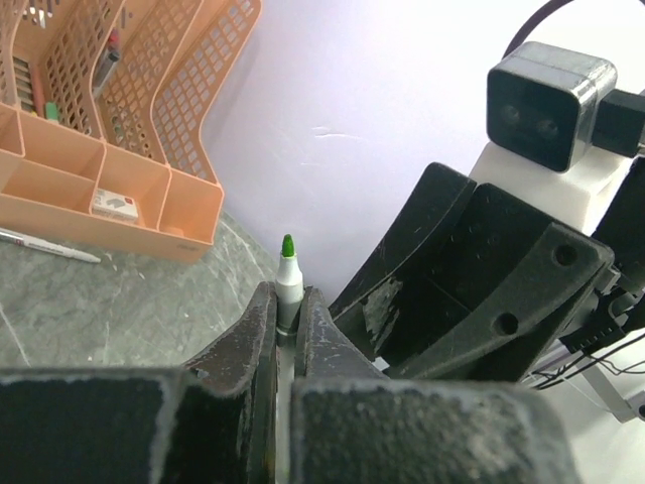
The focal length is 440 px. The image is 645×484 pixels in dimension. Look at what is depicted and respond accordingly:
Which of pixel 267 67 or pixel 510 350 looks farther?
pixel 267 67

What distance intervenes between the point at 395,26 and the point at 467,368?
1.960 ft

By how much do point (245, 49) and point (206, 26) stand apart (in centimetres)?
6.7

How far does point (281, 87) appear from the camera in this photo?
69.8cm

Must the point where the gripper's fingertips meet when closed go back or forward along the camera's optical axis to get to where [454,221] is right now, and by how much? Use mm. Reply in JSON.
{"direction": "forward", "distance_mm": 46}

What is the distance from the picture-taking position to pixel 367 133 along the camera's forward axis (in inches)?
27.73

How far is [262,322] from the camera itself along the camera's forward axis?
4.11 inches

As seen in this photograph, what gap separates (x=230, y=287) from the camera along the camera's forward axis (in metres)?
0.600

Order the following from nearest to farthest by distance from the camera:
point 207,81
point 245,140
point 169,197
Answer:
point 169,197, point 207,81, point 245,140

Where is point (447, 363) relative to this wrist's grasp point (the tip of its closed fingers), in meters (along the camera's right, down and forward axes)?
(0.055, 0.026, 0.009)

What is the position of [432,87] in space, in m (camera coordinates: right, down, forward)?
(0.167, -0.235, 0.664)

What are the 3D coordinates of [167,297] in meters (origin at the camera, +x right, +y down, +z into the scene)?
(-0.178, 0.064, 0.495)

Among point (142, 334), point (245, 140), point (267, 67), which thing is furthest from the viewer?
point (245, 140)

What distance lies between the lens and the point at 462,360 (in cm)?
15.8

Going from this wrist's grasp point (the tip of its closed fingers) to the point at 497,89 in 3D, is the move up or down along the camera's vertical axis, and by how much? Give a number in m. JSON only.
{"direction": "up", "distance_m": 0.080}

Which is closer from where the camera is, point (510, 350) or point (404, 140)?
point (510, 350)

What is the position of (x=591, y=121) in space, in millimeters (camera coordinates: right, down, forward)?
(102, -46, 167)

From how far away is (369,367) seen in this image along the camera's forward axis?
0.265 ft

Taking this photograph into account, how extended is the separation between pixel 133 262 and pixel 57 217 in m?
0.101

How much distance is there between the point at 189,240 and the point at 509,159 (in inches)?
16.34

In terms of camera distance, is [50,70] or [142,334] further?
[50,70]

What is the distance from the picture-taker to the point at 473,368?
17.4 cm

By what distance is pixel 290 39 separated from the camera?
0.670 meters

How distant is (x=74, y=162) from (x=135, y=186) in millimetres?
75

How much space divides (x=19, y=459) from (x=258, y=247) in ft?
2.324

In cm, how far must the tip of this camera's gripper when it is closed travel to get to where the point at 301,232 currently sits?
63.7

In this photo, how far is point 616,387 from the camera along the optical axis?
31.09 inches
